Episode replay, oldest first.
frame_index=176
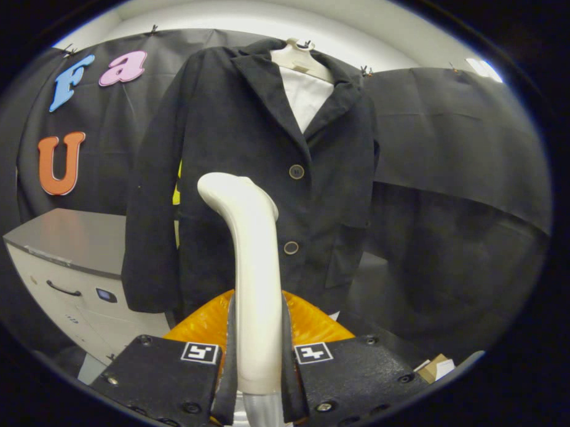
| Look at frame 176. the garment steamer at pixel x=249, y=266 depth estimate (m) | 0.121 |
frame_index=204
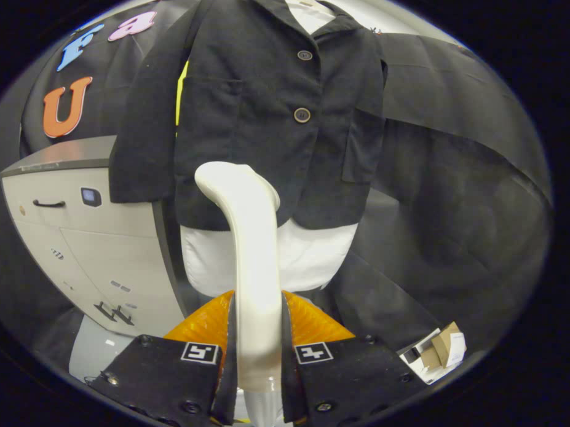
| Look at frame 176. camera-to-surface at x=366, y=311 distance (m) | 0.890 |
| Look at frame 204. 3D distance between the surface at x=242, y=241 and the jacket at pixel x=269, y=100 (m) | 0.219 |
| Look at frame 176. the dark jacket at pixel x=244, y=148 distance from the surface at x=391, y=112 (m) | 0.843 |
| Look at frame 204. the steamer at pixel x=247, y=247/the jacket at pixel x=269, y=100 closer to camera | steamer |
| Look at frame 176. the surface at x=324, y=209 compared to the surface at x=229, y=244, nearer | surface at x=229, y=244 |
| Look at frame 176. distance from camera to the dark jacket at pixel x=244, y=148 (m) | 0.249 |
